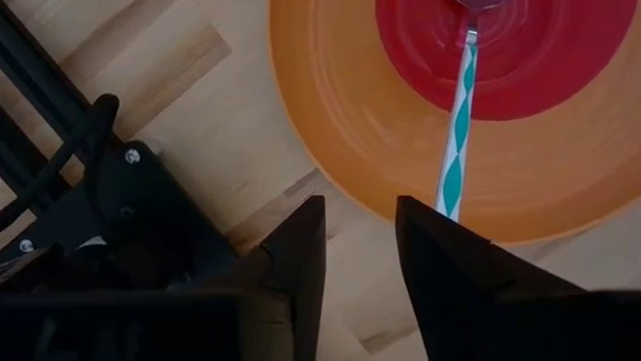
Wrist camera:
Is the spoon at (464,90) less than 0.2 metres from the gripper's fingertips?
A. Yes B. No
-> A
